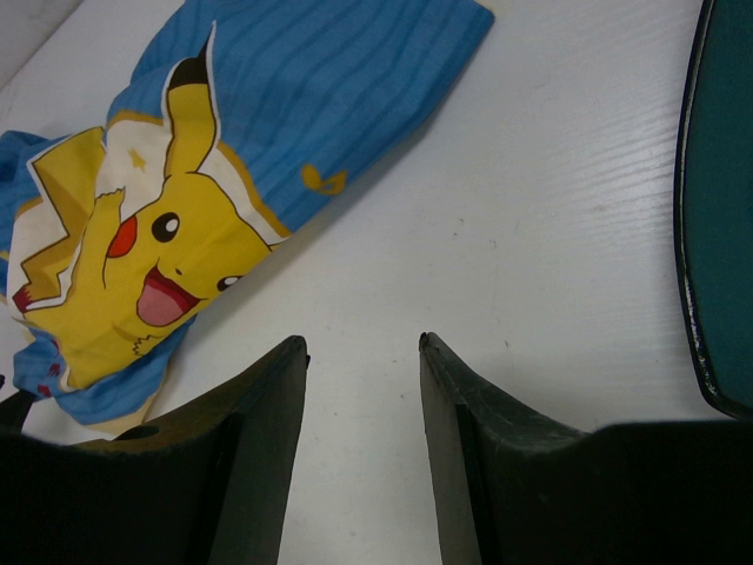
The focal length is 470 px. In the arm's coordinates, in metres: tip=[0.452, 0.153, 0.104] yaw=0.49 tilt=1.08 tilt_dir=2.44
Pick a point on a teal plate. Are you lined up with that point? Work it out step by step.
Teal plate: pixel (714, 144)
Where the gripper would land if lowered straight down: (463, 339)
Error right in the image: about 0.096 m
Error up in the image: about 0.061 m
Image right, in the arm's axes = (cos(yaw), sin(yaw)) = (cos(0.49), sin(0.49)) = (0.882, 0.471)
Image up, in the arm's axes = (-sin(yaw), cos(yaw)) = (-0.471, 0.882)
Move = error right * image right + error up * image up = 0.096 * (0.882, 0.471) + 0.061 * (-0.471, 0.882) = (0.056, 0.099) m
New position = tip + move = (0.452, 0.153) + (0.056, 0.099) = (0.508, 0.252) m
Length of the move = sqrt(0.056^2 + 0.099^2) = 0.114 m
Lined up (within 0.02 m)? 0.114 >= 0.02, so no
